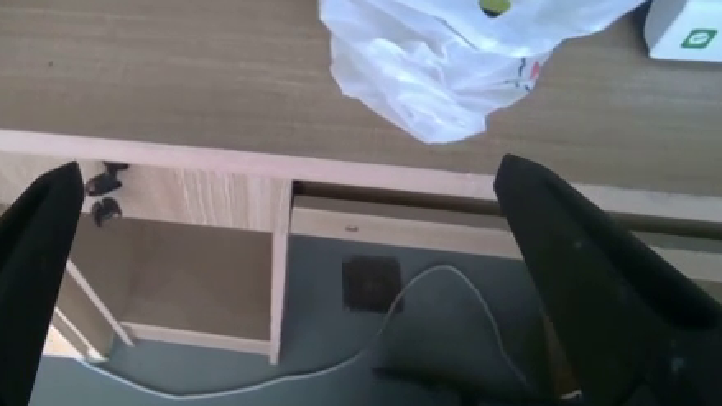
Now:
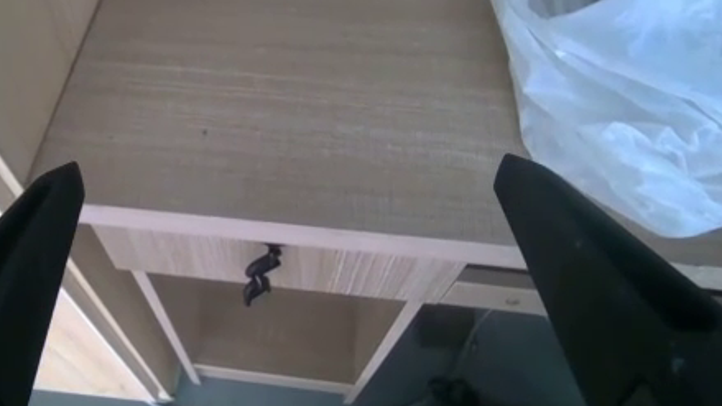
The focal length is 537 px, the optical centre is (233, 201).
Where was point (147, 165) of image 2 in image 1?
out of view
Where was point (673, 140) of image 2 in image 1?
[429, 55]
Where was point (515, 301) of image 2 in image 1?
[355, 228]
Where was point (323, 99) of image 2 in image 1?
[164, 36]
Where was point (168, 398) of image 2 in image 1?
[101, 358]
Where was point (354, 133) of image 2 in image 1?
[185, 64]
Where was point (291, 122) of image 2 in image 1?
[131, 55]
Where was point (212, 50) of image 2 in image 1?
out of view
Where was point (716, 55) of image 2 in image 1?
out of view
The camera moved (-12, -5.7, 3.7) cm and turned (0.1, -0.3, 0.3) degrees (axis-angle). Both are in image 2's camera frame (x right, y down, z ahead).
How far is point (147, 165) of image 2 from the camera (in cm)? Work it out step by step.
Match in image 1: out of view, so can't triangulate
Estimated depth ≈ 36.7 cm
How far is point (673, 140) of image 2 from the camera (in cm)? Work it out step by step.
Match in image 1: (429, 55)
Lens distortion: too large to triangulate
Estimated depth ≈ 29.1 cm
